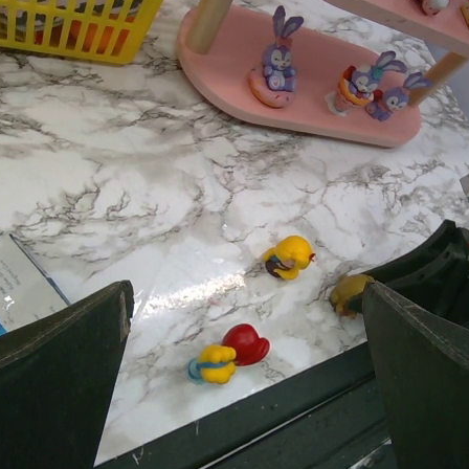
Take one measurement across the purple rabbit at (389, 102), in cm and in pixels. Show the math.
Real span ≈ 8.5 cm
Endpoints: (370, 117), (423, 77)
Apparent span = √((423 − 370)² + (117 − 77)²) = 66 px
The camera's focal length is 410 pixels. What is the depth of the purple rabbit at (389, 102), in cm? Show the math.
Distance from the camera = focal length × real span / apparent span = 410 × 8.5 / 66 = 52.8 cm
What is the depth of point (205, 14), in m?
0.428
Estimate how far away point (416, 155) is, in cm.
65.4
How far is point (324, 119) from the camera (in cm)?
53.1
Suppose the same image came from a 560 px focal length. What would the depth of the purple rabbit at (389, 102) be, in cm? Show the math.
Distance from the camera = focal length × real span / apparent span = 560 × 8.5 / 66 = 72.1 cm
